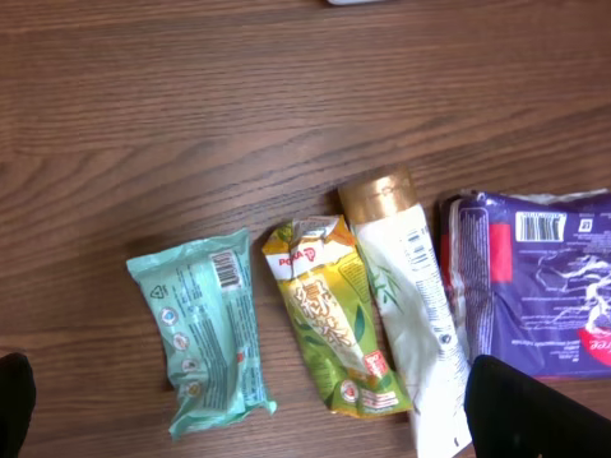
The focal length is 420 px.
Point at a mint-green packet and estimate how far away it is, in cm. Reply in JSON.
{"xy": [193, 278], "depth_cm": 27.8}
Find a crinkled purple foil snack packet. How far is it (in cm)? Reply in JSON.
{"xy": [546, 254], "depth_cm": 26.5}
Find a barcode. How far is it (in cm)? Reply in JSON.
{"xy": [541, 225], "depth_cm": 26.6}
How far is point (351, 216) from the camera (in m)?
0.275
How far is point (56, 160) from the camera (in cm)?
29.3
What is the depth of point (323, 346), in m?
0.272
